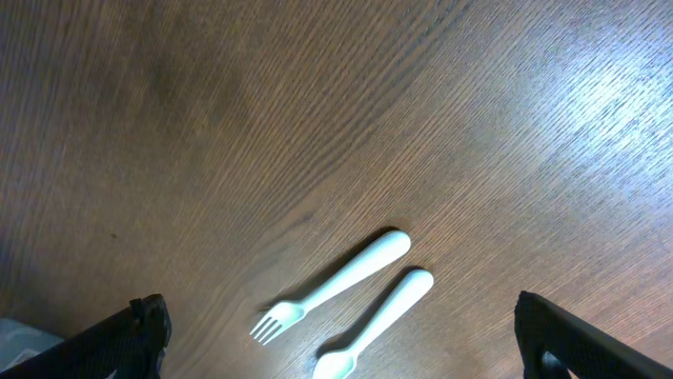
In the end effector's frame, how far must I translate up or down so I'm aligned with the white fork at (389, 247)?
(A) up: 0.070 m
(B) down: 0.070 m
B
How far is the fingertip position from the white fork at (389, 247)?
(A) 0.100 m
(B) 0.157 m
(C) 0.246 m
B
